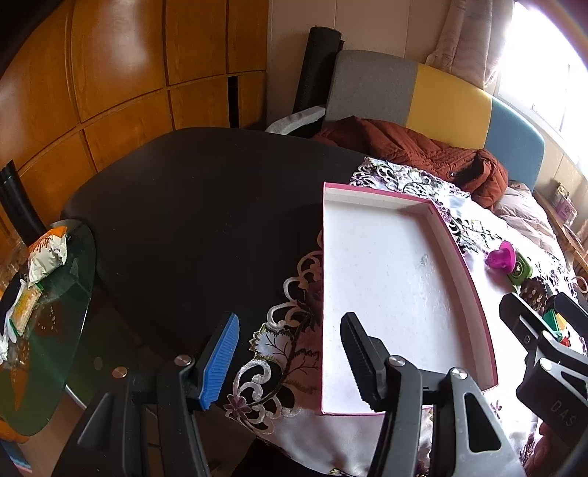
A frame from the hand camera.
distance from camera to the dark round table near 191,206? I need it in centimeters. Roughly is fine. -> 33
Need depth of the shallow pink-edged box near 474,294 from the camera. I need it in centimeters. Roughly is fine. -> 19
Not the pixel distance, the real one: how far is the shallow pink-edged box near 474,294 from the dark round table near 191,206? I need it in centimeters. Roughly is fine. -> 41
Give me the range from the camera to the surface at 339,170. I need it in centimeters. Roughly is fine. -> 41
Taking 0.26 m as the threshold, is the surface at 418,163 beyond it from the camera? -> yep
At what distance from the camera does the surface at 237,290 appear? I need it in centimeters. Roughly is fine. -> 23
